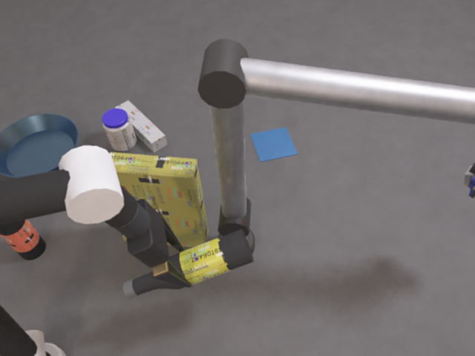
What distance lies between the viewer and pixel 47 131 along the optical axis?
121.6 centimetres

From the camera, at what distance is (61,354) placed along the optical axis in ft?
2.63

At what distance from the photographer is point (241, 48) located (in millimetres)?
571

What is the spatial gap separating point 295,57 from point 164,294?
91.3cm

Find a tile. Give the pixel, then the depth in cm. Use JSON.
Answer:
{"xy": [273, 144], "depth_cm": 116.3}

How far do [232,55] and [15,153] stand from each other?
882 millimetres

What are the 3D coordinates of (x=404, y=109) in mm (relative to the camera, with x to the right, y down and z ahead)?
(231, -95, 566)

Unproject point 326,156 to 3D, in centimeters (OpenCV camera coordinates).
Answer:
(24.6, -5.8, 113.2)

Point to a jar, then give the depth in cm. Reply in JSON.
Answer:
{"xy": [119, 129], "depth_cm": 109.7}

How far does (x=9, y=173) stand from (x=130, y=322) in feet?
1.84

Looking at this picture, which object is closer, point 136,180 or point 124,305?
point 136,180

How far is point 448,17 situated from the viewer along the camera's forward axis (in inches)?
60.28

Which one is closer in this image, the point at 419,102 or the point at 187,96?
the point at 419,102

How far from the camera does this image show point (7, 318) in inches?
24.37

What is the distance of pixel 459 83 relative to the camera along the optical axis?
1303mm

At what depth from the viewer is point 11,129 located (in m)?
1.18

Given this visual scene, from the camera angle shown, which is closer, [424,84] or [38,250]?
[424,84]

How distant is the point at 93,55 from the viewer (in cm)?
144.8

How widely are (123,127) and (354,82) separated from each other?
2.348 ft
